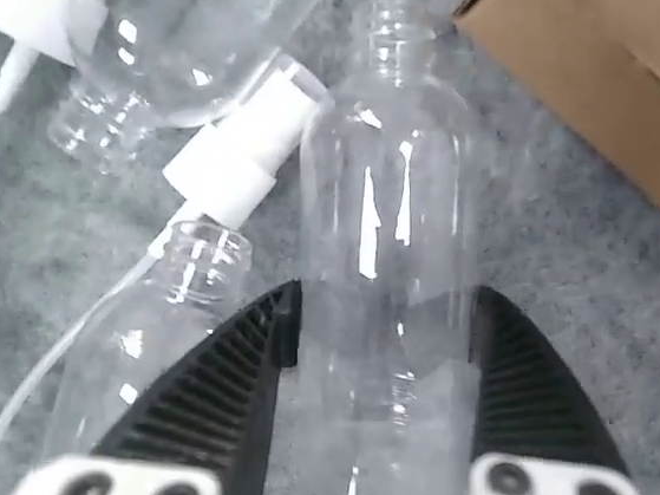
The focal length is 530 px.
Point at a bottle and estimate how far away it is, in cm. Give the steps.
Pixel: (161, 316)
Edge pixels: (41, 454), (235, 232)
Apparent span = sqrt((235 - 41)^2 + (454 - 232)^2) = 295 px
Physical span ≈ 8.3 cm
Depth = focal length * physical span / apparent span = 530 * 8.3 / 295 = 14.9 cm
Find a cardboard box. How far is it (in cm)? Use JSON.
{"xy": [615, 51], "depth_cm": 9.8}
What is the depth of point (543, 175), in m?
0.147
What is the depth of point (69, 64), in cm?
13.5
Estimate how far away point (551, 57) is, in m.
0.116
